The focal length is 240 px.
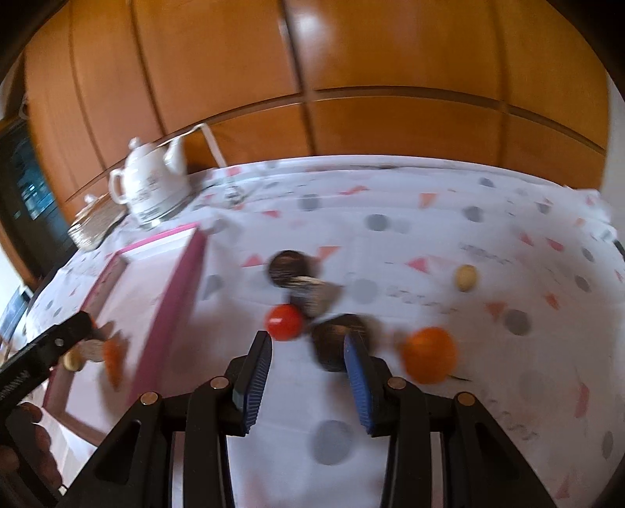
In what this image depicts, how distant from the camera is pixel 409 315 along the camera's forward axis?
0.192 meters

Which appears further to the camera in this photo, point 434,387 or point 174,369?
point 174,369

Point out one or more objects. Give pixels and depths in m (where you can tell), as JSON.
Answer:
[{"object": "red tomato", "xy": [285, 321], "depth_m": 0.183}, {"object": "dark round fruit", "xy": [332, 340], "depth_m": 0.162}, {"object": "patterned tablecloth", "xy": [508, 391]}]

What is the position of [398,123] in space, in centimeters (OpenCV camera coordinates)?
(16.8, -27.4, 35.7)

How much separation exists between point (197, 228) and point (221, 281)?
0.354 ft

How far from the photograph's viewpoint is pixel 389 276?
231mm

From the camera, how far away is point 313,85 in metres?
0.345

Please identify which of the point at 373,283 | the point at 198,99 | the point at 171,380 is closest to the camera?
the point at 171,380

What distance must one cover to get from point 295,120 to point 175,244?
320 mm

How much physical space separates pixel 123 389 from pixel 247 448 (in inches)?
5.67

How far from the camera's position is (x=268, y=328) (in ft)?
0.613

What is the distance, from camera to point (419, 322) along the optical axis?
0.607ft

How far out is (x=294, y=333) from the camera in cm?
18.7

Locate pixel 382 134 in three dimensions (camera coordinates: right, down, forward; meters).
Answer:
(0.141, -0.259, 0.382)

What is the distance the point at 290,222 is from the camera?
32.2cm

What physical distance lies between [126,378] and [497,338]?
1.135 feet

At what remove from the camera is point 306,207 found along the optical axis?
334 millimetres

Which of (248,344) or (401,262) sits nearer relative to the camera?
(248,344)
